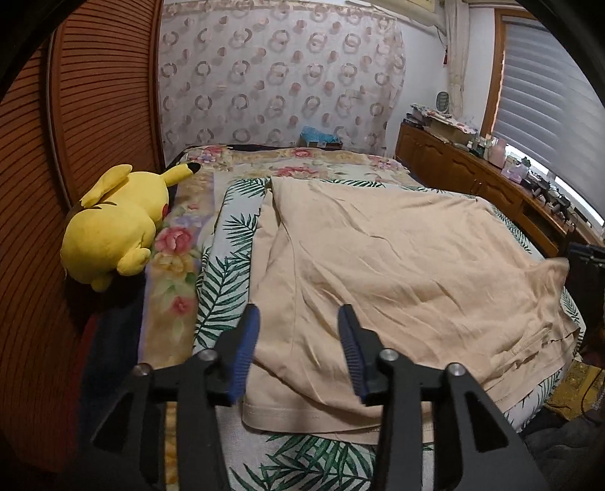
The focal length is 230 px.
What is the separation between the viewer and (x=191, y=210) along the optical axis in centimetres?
70.6

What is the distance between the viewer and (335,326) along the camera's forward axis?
0.180 metres

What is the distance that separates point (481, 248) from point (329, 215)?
0.270 meters

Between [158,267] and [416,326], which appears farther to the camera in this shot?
[158,267]

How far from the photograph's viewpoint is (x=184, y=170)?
0.646 m

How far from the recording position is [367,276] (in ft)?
0.782

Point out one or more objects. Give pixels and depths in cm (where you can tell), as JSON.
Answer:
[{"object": "wide peach-beige cotton garment", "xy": [397, 272], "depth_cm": 24.9}, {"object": "brown louvred wooden wardrobe", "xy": [76, 113]}]

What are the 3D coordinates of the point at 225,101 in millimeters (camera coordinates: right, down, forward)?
(-638, -1280, 1619)

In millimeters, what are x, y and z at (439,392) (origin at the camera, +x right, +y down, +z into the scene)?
(50, 51, 62)

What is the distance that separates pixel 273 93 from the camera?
1.664m

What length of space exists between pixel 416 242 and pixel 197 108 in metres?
2.066

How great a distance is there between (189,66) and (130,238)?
1.857 metres

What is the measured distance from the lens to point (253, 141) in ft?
6.270

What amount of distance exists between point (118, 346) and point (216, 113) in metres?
1.950

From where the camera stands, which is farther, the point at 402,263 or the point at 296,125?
the point at 296,125

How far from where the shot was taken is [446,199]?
414mm

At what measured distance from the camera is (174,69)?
1.290 metres

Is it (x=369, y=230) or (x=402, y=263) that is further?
(x=369, y=230)
